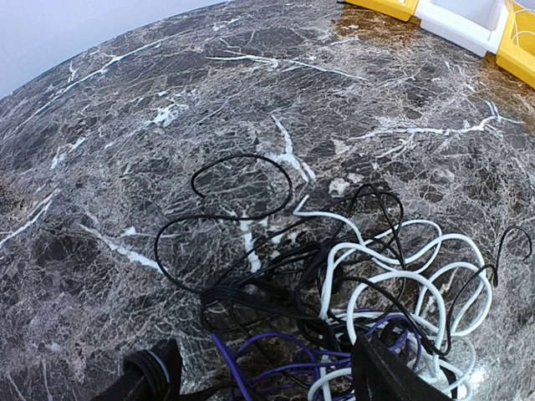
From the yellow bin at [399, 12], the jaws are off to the left as seen in the photo.
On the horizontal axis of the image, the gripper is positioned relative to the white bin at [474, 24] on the left.
